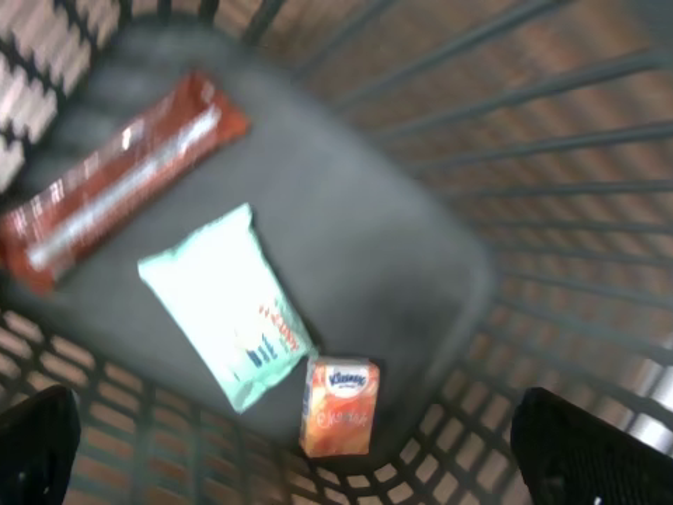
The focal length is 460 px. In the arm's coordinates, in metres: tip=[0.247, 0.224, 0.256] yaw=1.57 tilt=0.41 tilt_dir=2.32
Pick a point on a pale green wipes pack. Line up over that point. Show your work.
Pale green wipes pack: pixel (211, 279)
Spot straight below the gripper: (189, 242)
Error right in the image ≈ 0.013 m
Error up in the image ≈ -0.026 m
Image right, in the arm's axes = (cos(yaw), sin(yaw)) = (cos(1.57), sin(1.57)) = (0.001, 1.000)
Image up, in the arm's axes = (-sin(yaw), cos(yaw)) = (-1.000, 0.001)
Move = error right · image right + error up · image up = 0.013 · (0.001, 1.000) + (-0.026) · (-1.000, 0.001) = (0.026, 0.013) m
Goal = tip + move = (0.247, 0.224) + (0.026, 0.013) = (0.273, 0.237) m
Length of the move = √(0.026² + 0.013²) = 0.029 m
Lined up already (within 0.02 m)? 0.029 ≥ 0.02, so no
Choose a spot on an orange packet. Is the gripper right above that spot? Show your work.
Orange packet: pixel (341, 379)
Spot straight below the gripper: (189, 242)
Error right in the image ≈ 0.109 m
Error up in the image ≈ -0.108 m
Image right, in the arm's axes = (cos(yaw), sin(yaw)) = (cos(1.57), sin(1.57)) = (0.001, 1.000)
Image up, in the arm's axes = (-sin(yaw), cos(yaw)) = (-1.000, 0.001)
Move = error right · image right + error up · image up = 0.109 · (0.001, 1.000) + (-0.108) · (-1.000, 0.001) = (0.108, 0.109) m
Goal = tip + move = (0.247, 0.224) + (0.108, 0.109) = (0.355, 0.333) m
Length of the move = √(0.108² + 0.109²) = 0.153 m
Lined up (within 0.02 m)? 0.153 ≥ 0.02, so no
